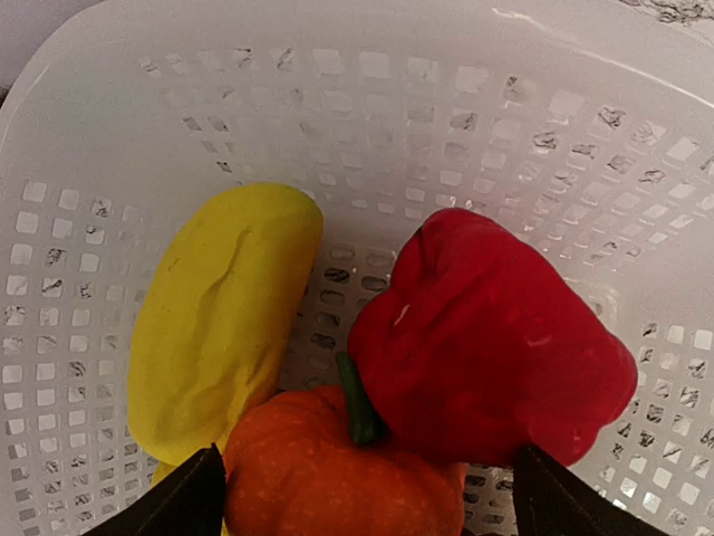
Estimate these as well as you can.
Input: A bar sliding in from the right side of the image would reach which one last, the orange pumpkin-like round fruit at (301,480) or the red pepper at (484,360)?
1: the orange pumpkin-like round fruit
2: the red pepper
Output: 1: the orange pumpkin-like round fruit
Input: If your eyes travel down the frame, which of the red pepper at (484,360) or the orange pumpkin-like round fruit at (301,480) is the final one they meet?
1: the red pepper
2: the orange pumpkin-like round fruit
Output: 2: the orange pumpkin-like round fruit
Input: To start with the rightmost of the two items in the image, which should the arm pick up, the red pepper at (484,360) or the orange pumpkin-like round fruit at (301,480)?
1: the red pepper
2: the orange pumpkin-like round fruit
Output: 1: the red pepper
